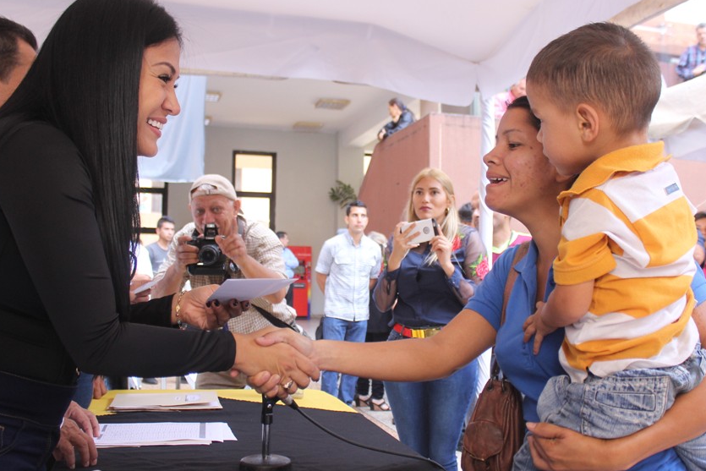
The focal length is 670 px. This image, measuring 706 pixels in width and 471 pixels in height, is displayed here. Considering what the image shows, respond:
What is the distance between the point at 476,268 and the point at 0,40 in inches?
93.8

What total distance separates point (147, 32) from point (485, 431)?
1.09m

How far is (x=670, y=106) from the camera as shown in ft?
14.4

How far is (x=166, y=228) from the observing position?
9750mm

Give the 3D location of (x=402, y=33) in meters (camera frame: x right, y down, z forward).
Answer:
(0.29, -1.19, 3.95)

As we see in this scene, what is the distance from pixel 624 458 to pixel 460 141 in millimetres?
9679

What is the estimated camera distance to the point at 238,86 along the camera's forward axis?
47.5ft

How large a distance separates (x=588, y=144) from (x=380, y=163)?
11.9 m

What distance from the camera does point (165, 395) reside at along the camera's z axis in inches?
97.4

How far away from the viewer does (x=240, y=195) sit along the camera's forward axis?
18716 millimetres

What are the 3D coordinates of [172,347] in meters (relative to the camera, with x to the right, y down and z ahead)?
(-0.34, 0.21, 1.29)

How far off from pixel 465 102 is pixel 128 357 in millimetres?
3417

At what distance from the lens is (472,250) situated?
3.56 m

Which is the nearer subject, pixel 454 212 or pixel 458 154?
pixel 454 212

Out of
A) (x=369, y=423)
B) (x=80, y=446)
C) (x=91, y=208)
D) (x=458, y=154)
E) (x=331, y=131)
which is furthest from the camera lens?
(x=331, y=131)

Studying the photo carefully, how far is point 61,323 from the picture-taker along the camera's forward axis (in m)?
1.19

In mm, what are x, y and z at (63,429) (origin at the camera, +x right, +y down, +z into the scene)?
(-694, 465, 1648)

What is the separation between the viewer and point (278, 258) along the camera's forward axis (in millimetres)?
3466

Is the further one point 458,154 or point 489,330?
point 458,154

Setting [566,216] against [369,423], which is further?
[369,423]

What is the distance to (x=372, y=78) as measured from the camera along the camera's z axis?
3988 mm

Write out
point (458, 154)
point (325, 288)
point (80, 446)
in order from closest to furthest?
point (80, 446) < point (325, 288) < point (458, 154)

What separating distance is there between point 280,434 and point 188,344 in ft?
2.44
